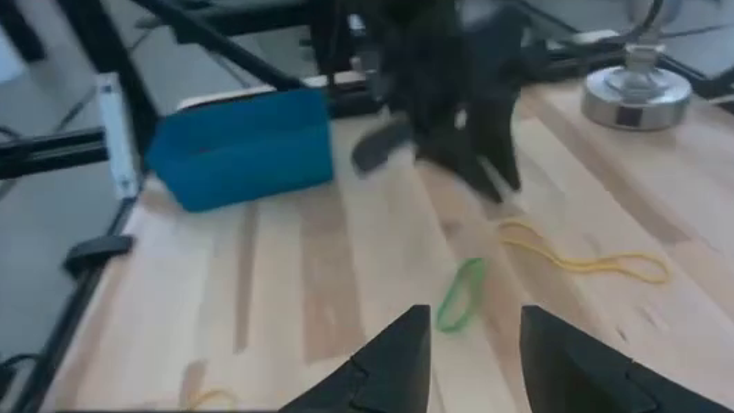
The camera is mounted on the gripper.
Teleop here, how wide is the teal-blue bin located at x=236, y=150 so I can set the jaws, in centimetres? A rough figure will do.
About 17 centimetres.

